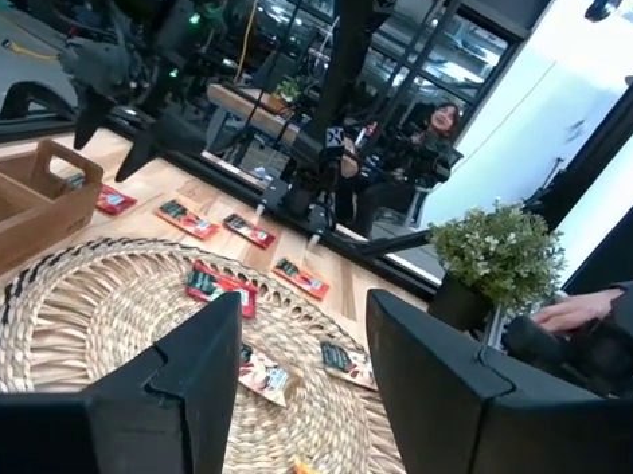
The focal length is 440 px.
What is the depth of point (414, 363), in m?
0.08
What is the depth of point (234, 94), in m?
2.01
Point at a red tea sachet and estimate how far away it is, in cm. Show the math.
Location: (174, 211)
Edges: (163, 205), (212, 233)
Apparent size = sqrt((212 - 163)**2 + (233 - 205)**2) = 56 px
True size ~ 7.6 cm
Distance from the camera = focal length * true size / apparent size = 440 * 7.6 / 56 = 59.7 cm
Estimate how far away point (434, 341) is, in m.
0.08
